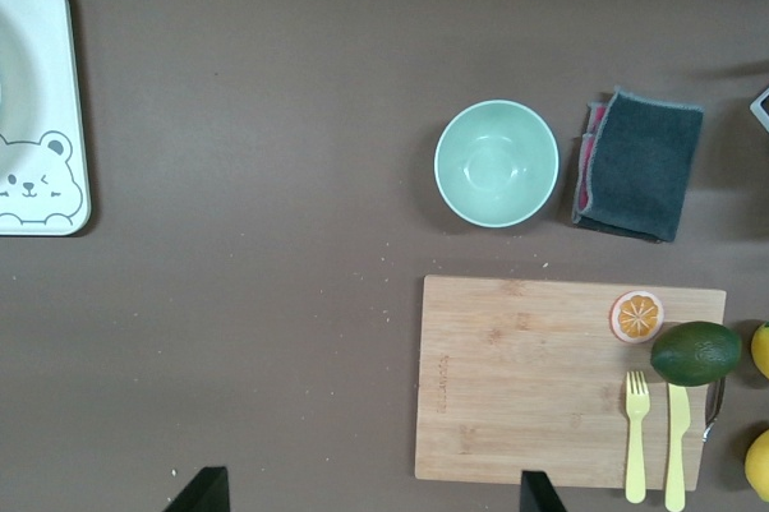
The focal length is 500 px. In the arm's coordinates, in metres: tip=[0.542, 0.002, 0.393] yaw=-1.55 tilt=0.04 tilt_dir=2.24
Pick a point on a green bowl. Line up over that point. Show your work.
Green bowl: pixel (498, 156)
Spot straight below the gripper: (409, 306)
Gap right in the image ≈ 0.094 m
Gap up in the image ≈ 0.159 m
Image right, in the arm's axes = (cos(yaw), sin(yaw)) = (cos(-1.55), sin(-1.55)) = (0.021, -1.000)
Image up, in the arm's axes = (-sin(yaw), cos(yaw)) = (1.000, 0.021)
Move = gap right × image right + gap up × image up = 0.094 × (0.021, -1.000) + 0.159 × (1.000, 0.021) = (0.161, -0.091) m
New position = tip + move = (0.542, 0.002) + (0.161, -0.091) = (0.703, -0.089) m
Length of the move = √(0.161² + (-0.091)²) = 0.185 m
Lined up before moving (within 0.02 m)? 0.185 ≥ 0.02, so no
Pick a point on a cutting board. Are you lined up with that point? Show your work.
Cutting board: pixel (520, 388)
Spot straight below the gripper: (409, 306)
Gap right in the image ≈ 0.123 m
Gap up in the image ≈ -0.092 m
Image right, in the arm's axes = (cos(yaw), sin(yaw)) = (cos(-1.55), sin(-1.55)) = (0.021, -1.000)
Image up, in the arm's axes = (-sin(yaw), cos(yaw)) = (1.000, 0.021)
Move = gap right × image right + gap up × image up = 0.123 × (0.021, -1.000) + (-0.092) × (1.000, 0.021) = (-0.089, -0.125) m
New position = tip + move = (0.542, 0.002) + (-0.089, -0.125) = (0.453, -0.123) m
Length of the move = √((-0.089)² + (-0.125)²) = 0.153 m
Lined up (within 0.02 m)? 0.153 ≥ 0.02, so no
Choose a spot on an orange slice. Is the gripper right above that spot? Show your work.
Orange slice: pixel (636, 316)
Spot straight below the gripper: (409, 306)
Gap right in the image ≈ 0.246 m
Gap up in the image ≈ -0.008 m
Image right, in the arm's axes = (cos(yaw), sin(yaw)) = (cos(-1.55), sin(-1.55)) = (0.021, -1.000)
Image up, in the arm's axes = (-sin(yaw), cos(yaw)) = (1.000, 0.021)
Move = gap right × image right + gap up × image up = 0.246 × (0.021, -1.000) + (-0.008) × (1.000, 0.021) = (-0.003, -0.246) m
New position = tip + move = (0.542, 0.002) + (-0.003, -0.246) = (0.539, -0.244) m
Length of the move = √((-0.003)² + (-0.246)²) = 0.246 m
Lined up (within 0.02 m)? 0.246 ≥ 0.02, so no
